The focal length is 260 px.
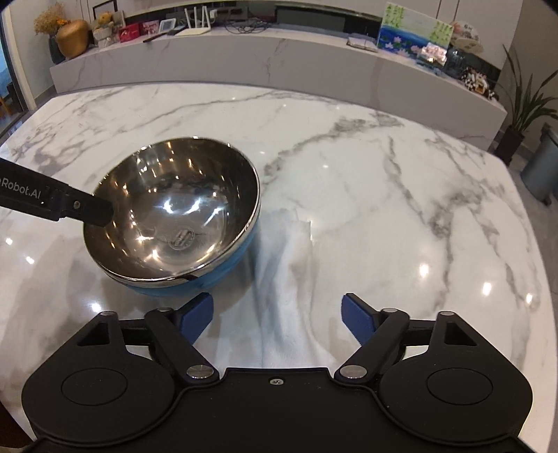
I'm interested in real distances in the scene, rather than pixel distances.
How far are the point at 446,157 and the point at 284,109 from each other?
261mm

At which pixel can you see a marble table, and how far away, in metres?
(348, 167), 0.290 metres

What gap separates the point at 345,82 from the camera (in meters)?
1.111

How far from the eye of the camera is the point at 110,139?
12.50 inches

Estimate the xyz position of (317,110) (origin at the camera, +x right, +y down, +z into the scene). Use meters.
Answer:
(0.061, -0.189, 0.364)

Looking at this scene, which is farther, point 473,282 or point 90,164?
point 90,164

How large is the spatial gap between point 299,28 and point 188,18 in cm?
67.7

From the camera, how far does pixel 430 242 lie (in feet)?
0.772

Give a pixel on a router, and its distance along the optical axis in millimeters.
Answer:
[194, 31], 1098 millimeters

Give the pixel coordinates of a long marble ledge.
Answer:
[279,62]

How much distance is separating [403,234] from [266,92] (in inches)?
12.57

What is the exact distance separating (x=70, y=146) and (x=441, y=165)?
0.579 metres

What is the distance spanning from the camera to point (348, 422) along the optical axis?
4.0 cm

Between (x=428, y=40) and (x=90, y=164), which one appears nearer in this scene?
(x=90, y=164)

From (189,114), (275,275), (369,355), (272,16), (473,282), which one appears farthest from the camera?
(272,16)

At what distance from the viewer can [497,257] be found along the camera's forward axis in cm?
22.8

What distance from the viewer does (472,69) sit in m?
0.892

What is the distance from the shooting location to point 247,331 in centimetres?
18.2

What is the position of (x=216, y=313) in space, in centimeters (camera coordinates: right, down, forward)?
(-4.7, 6.0, 18.8)

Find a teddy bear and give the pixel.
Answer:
(103, 21)

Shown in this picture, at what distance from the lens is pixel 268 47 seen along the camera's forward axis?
1056 millimetres
